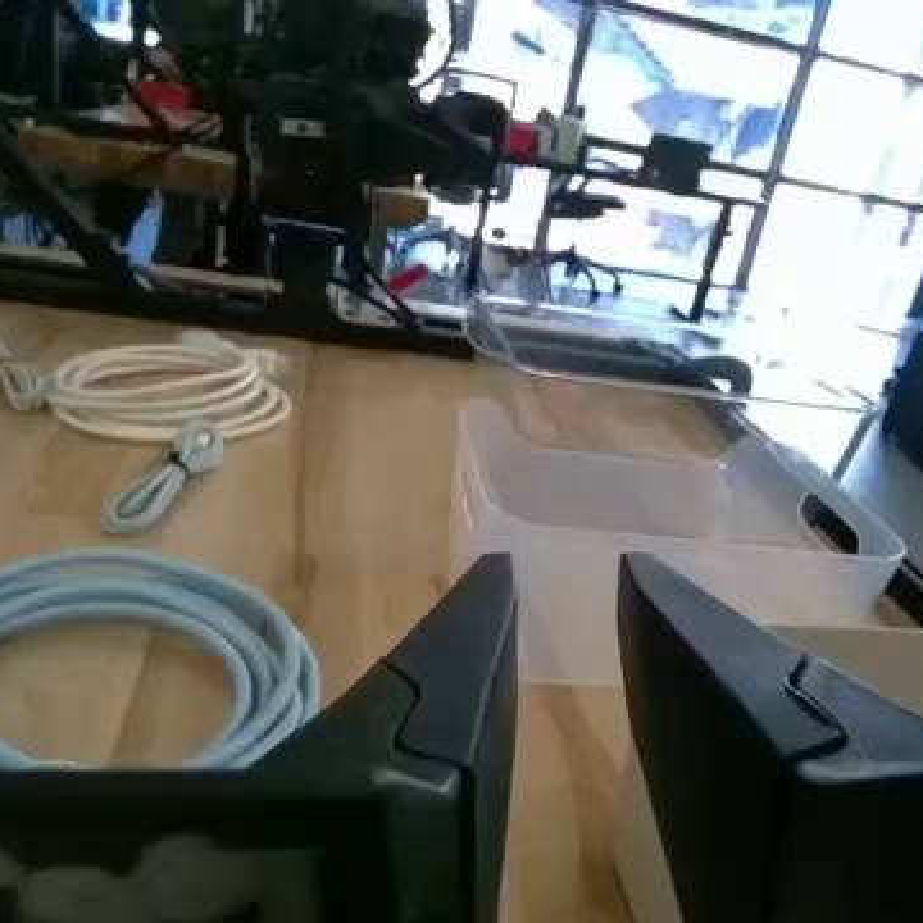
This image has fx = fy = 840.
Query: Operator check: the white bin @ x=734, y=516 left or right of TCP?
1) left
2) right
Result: 2
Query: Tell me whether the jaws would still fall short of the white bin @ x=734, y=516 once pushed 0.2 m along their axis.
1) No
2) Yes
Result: 2
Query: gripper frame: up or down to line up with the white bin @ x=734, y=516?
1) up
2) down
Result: 2
